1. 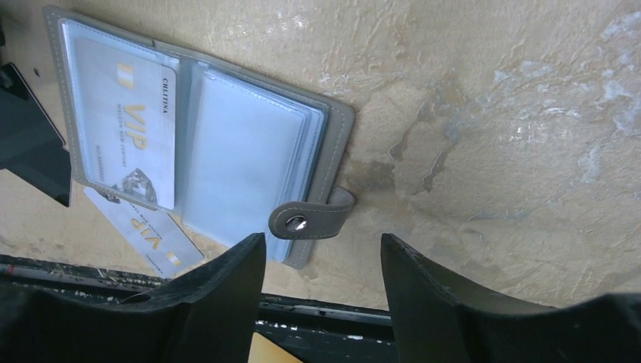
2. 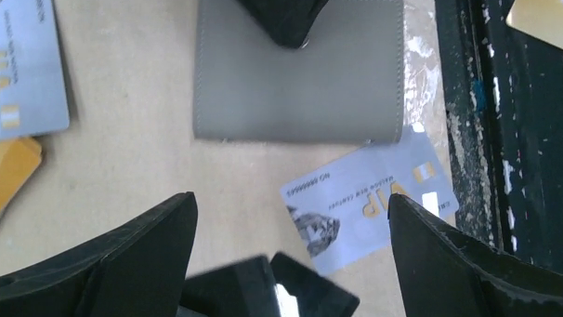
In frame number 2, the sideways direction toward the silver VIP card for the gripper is left.
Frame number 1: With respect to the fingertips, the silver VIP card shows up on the left side of the frame.
